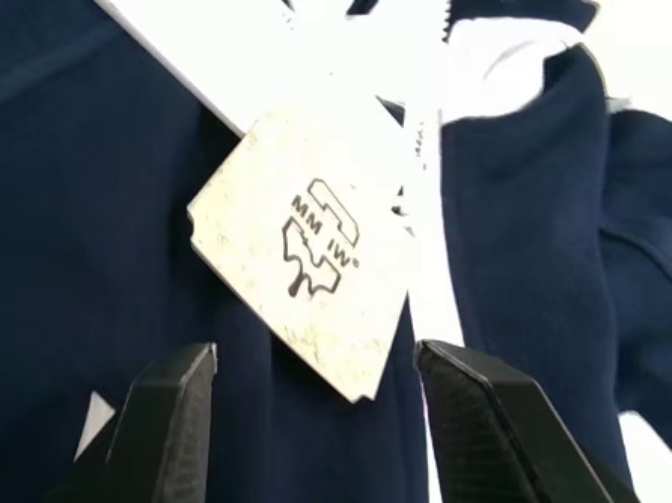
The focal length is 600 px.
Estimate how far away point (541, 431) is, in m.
0.069
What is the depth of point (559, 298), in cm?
17.5
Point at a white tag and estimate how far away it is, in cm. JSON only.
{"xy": [293, 226], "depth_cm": 13.6}
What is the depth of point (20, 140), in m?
0.111
